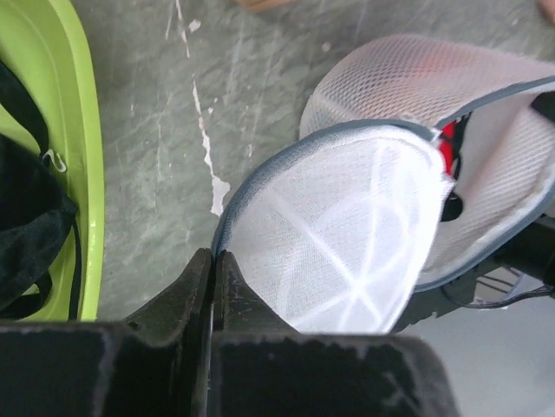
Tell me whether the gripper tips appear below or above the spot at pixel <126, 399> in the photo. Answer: above
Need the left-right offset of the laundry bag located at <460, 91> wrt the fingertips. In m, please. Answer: right by 0.135 m
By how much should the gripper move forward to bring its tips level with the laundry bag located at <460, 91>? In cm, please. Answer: approx. 10.8 cm
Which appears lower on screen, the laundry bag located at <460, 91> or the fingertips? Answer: the fingertips
